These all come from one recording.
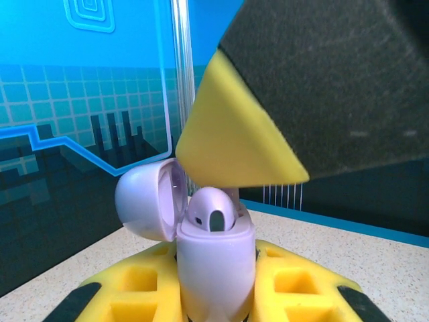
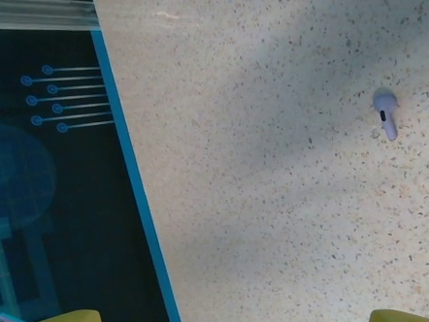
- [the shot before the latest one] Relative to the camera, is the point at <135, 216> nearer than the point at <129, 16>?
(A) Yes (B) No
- (A)
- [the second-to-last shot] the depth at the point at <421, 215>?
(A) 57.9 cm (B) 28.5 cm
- (A)
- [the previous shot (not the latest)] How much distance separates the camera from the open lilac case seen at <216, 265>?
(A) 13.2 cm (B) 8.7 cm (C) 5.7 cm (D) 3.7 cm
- (C)
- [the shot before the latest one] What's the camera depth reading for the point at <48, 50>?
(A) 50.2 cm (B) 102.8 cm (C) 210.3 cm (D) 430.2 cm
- (A)
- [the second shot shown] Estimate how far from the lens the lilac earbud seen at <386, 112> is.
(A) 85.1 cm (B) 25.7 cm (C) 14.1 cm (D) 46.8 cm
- (B)
